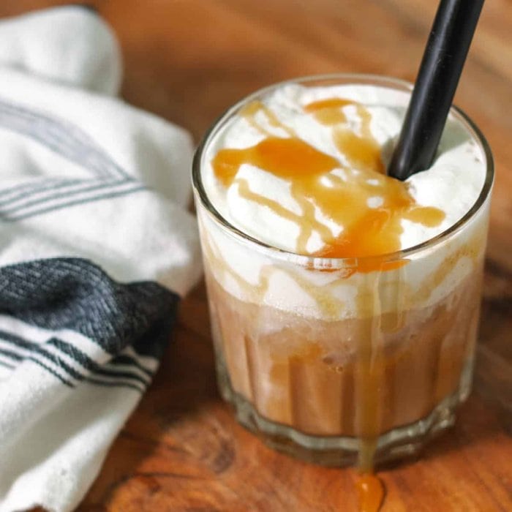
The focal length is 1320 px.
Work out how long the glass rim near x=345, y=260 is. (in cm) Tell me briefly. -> Somewhere around 8.5 centimeters.
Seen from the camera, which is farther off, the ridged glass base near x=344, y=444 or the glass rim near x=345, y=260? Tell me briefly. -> The ridged glass base is deeper.
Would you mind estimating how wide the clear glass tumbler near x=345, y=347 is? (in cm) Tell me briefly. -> The clear glass tumbler near x=345, y=347: about 8.5 centimeters.
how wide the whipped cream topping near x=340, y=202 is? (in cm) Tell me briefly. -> My estimate is 8.0 centimeters.
